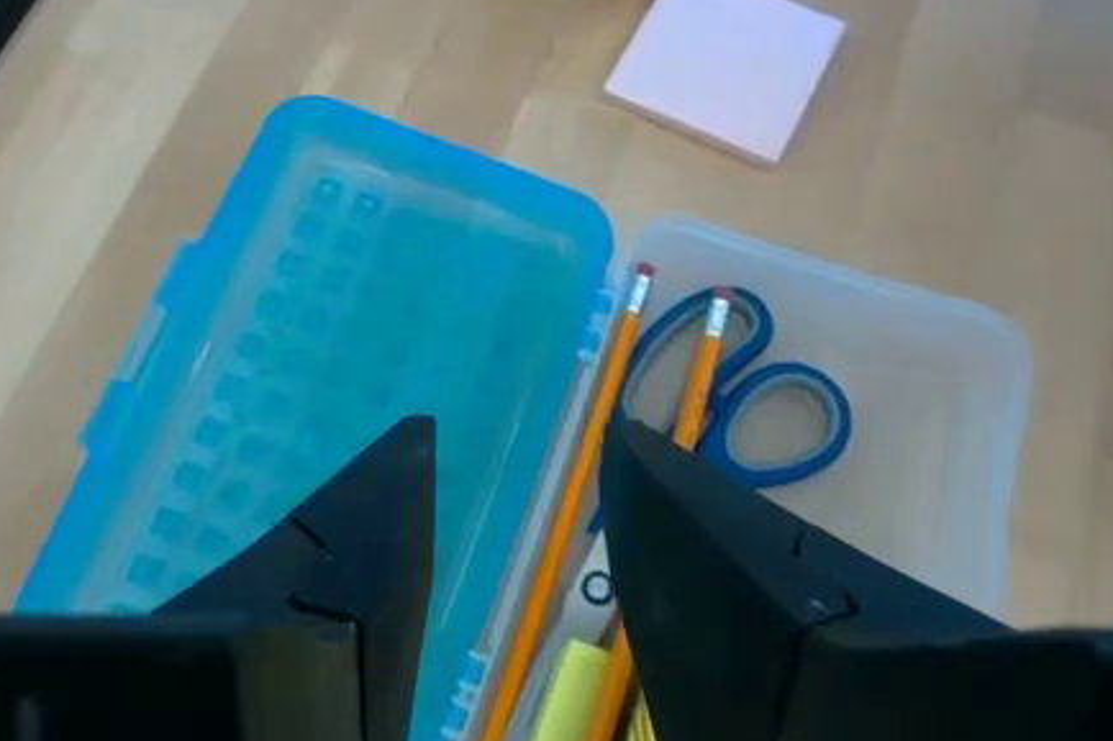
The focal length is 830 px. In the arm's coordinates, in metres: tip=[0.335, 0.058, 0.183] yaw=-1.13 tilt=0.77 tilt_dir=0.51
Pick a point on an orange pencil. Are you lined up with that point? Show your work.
Orange pencil: at (537, 603)
Going straight down, the gripper lands at: (518, 599)
Error right in the picture ≈ 0.006 m
Error up in the picture ≈ -0.002 m
Picture right, in the arm's axes = (cos(yaw), sin(yaw)) = (cos(-1.13), sin(-1.13)) = (0.427, -0.904)
Picture up, in the arm's axes = (-sin(yaw), cos(yaw)) = (0.904, 0.427)
Move = error right · picture right + error up · picture up = 0.006 · (0.427, -0.904) + (-0.002) · (0.904, 0.427) = (0.001, -0.006) m
New position = tip + move = (0.335, 0.058) + (0.001, -0.006) = (0.336, 0.052) m
Length of the move = √(0.001² + (-0.006)²) = 0.006 m
Lined up (within 0.02 m)? 0.006 < 0.02, so yes
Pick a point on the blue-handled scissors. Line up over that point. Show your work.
Blue-handled scissors: at (742, 385)
Going straight down, the gripper lands at: (518, 599)
Error right in the picture ≈ 0.081 m
Error up in the picture ≈ 0.070 m
Picture right, in the arm's axes = (cos(yaw), sin(yaw)) = (cos(-1.13), sin(-1.13)) = (0.427, -0.904)
Picture up, in the arm's axes = (-sin(yaw), cos(yaw)) = (0.904, 0.427)
Move = error right · picture right + error up · picture up = 0.081 · (0.427, -0.904) + 0.070 · (0.904, 0.427) = (0.098, -0.043) m
New position = tip + move = (0.335, 0.058) + (0.098, -0.043) = (0.433, 0.015) m
Length of the move = √(0.098² + (-0.043)²) = 0.107 m
Lined up already (within 0.02 m)? 0.107 ≥ 0.02, so no
